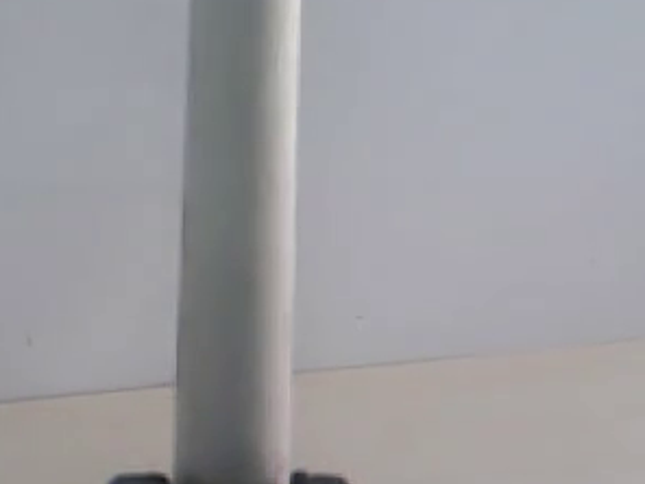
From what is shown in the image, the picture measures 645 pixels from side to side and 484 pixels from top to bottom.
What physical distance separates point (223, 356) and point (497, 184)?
69.6 cm

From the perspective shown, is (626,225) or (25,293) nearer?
(25,293)

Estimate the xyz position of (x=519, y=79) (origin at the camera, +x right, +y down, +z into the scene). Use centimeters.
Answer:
(13.3, -11.0, 75.1)

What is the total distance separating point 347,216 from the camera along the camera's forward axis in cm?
74.1

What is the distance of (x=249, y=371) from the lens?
106 mm

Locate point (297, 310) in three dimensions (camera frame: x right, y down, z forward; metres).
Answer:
(-0.018, 0.049, 0.761)

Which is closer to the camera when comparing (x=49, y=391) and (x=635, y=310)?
(x=49, y=391)

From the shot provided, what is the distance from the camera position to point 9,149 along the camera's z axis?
608 millimetres

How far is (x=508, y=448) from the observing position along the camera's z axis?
0.752 m

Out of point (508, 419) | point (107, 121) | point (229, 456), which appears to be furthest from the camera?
point (508, 419)

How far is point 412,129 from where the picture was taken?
73.0cm

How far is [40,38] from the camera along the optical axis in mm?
586

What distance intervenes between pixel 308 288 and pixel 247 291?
2.129 feet

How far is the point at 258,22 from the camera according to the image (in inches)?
4.38

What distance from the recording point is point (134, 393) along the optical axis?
2.380ft

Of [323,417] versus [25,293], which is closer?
[25,293]

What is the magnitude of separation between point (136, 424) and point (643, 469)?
1.151 ft

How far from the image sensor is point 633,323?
0.928 meters

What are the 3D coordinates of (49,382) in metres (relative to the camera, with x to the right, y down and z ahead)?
(-0.181, 0.093, 0.695)

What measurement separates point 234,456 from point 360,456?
2.017 feet

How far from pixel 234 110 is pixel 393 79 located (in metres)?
0.603

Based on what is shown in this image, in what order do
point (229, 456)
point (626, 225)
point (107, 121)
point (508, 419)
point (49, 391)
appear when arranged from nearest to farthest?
point (229, 456) → point (107, 121) → point (49, 391) → point (508, 419) → point (626, 225)

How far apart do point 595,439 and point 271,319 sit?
720 mm
